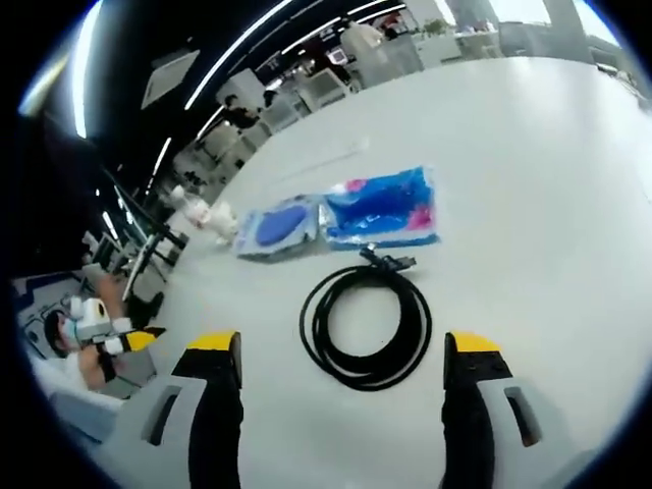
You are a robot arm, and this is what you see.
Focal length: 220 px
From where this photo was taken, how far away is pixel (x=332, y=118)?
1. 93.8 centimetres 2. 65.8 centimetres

2

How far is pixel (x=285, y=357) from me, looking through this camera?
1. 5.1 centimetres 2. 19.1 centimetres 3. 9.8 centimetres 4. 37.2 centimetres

2

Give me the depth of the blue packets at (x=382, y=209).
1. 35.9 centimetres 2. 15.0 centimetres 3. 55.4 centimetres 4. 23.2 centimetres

4

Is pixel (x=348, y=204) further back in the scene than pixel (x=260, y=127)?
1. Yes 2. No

2

